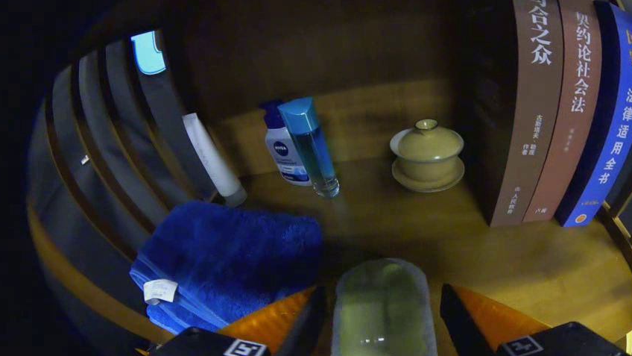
Q1. The spot at (504,124) is how far from the camera? A rough figure will do.
A1. Depth: 0.14 metres.

Q2. Next, the distance between the spot at (226,186) and the white tube at (214,157). A rough figure will do.
A2. Close to 0.06 metres.

Q3. depth of the white tube at (214,157)
A rough figure will do.
A3. The camera is 0.32 metres from the white tube at (214,157).

Q4. which is nearer, the spot at (226,186) or the spot at (441,286)
A4. the spot at (441,286)

Q5. What's the camera-distance offset of the spot at (453,219) beyond the folded blue towel at (229,263)? A rough figure will do.
A5. The spot at (453,219) sits 0.03 metres further back.

Q6. ok so the wooden countertop at (534,266) and the spot at (201,239), which one is further away from the camera in this shot
A6. The spot at (201,239) is more distant.

Q7. What depth does the camera see the spot at (454,77) at? A rough figure will do.
A7. Roughly 0.24 metres.

